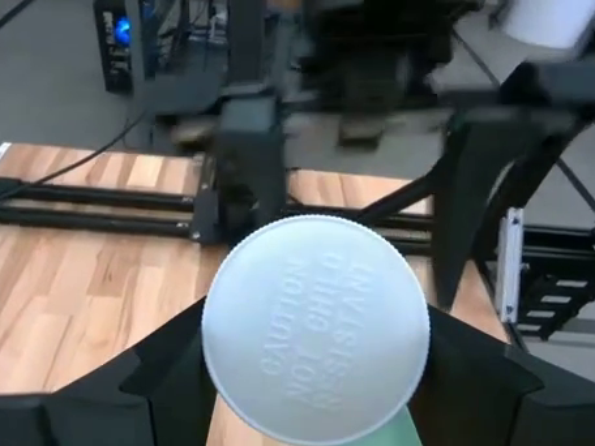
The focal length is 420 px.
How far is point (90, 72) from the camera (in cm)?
269.3
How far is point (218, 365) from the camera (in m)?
0.083
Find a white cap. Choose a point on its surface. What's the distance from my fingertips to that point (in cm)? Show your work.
Where the fingertips would meet: pixel (302, 312), depth: about 11.0 cm
White cap: pixel (316, 326), depth: about 8.2 cm
Forward = object depth - fingertip depth = 8.2 - 11.0 = -2.8 cm
Right of the fingertips: about 0.0 cm
Down from the fingertips: about -0.2 cm
Distance = sqrt(forward^2 + right^2 + down^2) = sqrt((-2.8)^2 + 0.0^2 + (-0.2)^2) = 2.8 cm
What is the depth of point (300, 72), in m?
0.183
